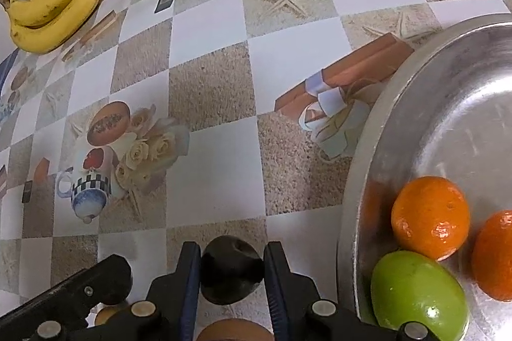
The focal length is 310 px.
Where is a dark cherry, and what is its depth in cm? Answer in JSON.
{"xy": [231, 269], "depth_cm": 11.2}
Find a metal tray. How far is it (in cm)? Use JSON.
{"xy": [468, 129], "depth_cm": 12.5}
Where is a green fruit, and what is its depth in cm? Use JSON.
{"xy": [410, 287], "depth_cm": 9.2}
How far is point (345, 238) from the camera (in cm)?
11.4
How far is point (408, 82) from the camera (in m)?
0.119
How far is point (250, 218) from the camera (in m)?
0.170
